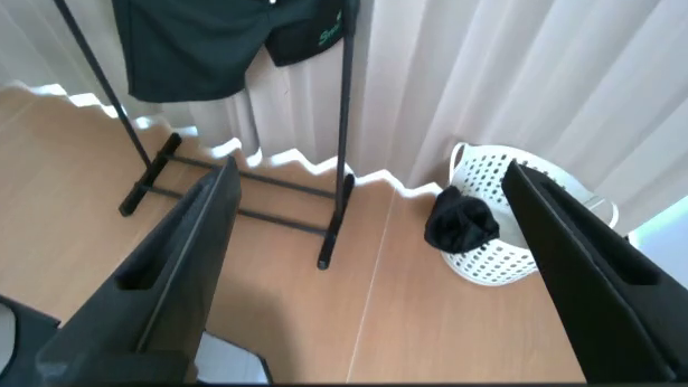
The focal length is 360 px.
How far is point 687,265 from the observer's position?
1.03 m

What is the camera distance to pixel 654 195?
3.648ft

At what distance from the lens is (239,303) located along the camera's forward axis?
1181mm

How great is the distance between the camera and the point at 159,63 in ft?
2.34

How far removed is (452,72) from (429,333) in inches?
31.21

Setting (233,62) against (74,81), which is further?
(74,81)

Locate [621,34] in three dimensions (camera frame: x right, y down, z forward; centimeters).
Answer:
(61.6, -35.4, 79.9)

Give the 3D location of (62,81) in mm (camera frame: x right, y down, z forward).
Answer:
(-1220, -486, 1569)

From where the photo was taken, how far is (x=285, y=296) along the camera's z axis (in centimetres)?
120.4

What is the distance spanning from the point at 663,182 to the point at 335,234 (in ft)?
3.36

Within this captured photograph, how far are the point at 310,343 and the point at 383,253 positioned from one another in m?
0.39

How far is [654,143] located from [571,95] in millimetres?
269

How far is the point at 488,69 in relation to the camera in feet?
3.23

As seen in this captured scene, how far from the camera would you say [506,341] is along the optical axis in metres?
1.16

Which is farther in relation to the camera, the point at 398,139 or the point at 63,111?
the point at 63,111

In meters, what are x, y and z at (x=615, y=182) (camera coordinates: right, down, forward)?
(0.845, -0.033, 1.123)

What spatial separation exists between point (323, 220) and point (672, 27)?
1.08 m

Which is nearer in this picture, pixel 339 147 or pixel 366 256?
pixel 339 147

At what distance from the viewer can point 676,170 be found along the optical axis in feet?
3.36

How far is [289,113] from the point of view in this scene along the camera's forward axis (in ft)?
4.33

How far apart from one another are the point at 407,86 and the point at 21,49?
1559 millimetres

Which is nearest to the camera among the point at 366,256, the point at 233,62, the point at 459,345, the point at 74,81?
the point at 233,62

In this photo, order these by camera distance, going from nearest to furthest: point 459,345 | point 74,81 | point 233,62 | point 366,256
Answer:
point 233,62 → point 459,345 → point 366,256 → point 74,81
